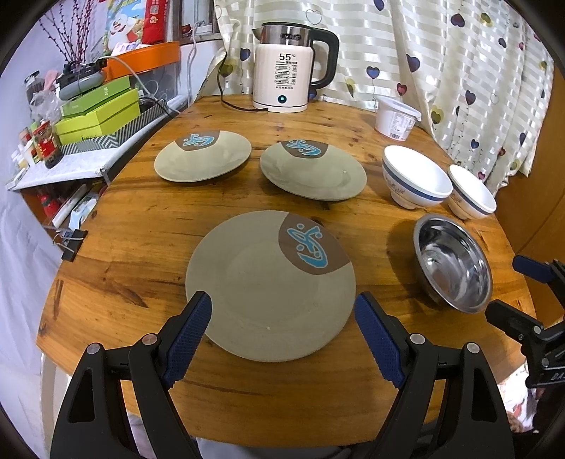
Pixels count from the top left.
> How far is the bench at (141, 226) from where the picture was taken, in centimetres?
22.0 centimeters
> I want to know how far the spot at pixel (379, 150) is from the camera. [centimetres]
38.2 centimeters
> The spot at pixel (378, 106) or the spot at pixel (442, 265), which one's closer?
The spot at pixel (442, 265)
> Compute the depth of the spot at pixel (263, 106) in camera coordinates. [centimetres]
45.9 centimeters
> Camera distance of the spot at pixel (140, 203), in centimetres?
24.3 centimeters
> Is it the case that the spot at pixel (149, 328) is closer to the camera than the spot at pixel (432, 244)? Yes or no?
Yes
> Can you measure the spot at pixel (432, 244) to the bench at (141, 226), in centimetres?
35.6 centimeters
